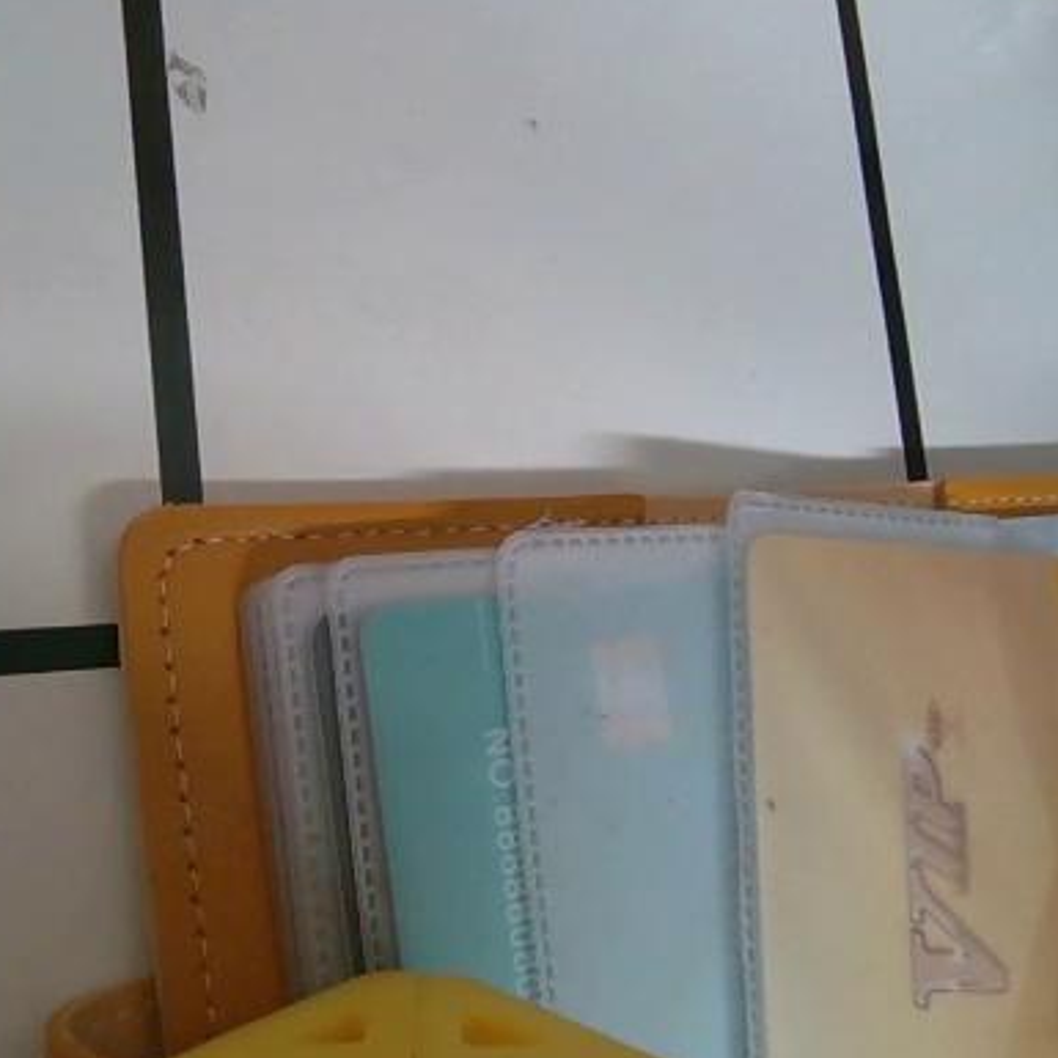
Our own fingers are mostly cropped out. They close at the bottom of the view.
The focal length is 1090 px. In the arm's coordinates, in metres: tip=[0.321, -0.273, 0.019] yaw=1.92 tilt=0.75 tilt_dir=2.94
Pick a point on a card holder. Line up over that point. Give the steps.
Card holder: at (201, 792)
Going straight down, the gripper lands at: (358, 1005)
Offset right in the image ≈ -0.018 m
Offset up in the image ≈ 0.019 m
Image right, in the arm's axes = (cos(yaw), sin(yaw)) = (cos(1.92), sin(1.92)) = (-0.342, 0.940)
Image up, in the arm's axes = (-sin(yaw), cos(yaw)) = (-0.940, -0.342)
Move = offset right × image right + offset up × image up = -0.018 × (-0.342, 0.940) + 0.019 × (-0.940, -0.342) = (-0.012, -0.023) m
Target = tip + move = (0.321, -0.273) + (-0.012, -0.023) = (0.309, -0.296) m
Length of the move = √((-0.012)² + (-0.023)²) = 0.026 m
Lined up before moving (within 0.02 m)? 0.026 ≥ 0.02, so no
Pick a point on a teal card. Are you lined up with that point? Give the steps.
Teal card: at (432, 792)
Going straight down, the gripper lands at: (358, 1005)
Offset right in the image ≈ 0.001 m
Offset up in the image ≈ 0.020 m
Image right, in the arm's axes = (cos(yaw), sin(yaw)) = (cos(1.92), sin(1.92)) = (-0.342, 0.940)
Image up, in the arm's axes = (-sin(yaw), cos(yaw)) = (-0.940, -0.342)
Move = offset right × image right + offset up × image up = 0.001 × (-0.342, 0.940) + 0.020 × (-0.940, -0.342) = (-0.019, -0.006) m
Target = tip + move = (0.321, -0.273) + (-0.019, -0.006) = (0.302, -0.279) m
Length of the move = √((-0.019)² + (-0.006)²) = 0.01992 m
Lined up (within 0.02 m)? 0.01992 < 0.02, so yes
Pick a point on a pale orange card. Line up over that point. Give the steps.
Pale orange card: at (913, 875)
Going straight down, the gripper lands at: (358, 1005)
Offset right in the image ≈ 0.059 m
Offset up in the image ≈ 0.011 m
Image right, in the arm's axes = (cos(yaw), sin(yaw)) = (cos(1.92), sin(1.92)) = (-0.342, 0.940)
Image up, in the arm's axes = (-sin(yaw), cos(yaw)) = (-0.940, -0.342)
Move = offset right × image right + offset up × image up = 0.059 × (-0.342, 0.940) + 0.011 × (-0.940, -0.342) = (-0.031, 0.052) m
Target = tip + move = (0.321, -0.273) + (-0.031, 0.052) = (0.290, -0.221) m
Length of the move = √((-0.031)² + 0.052²) = 0.061 m
Lined up before moving (within 0.02 m)? 0.061 ≥ 0.02, so no
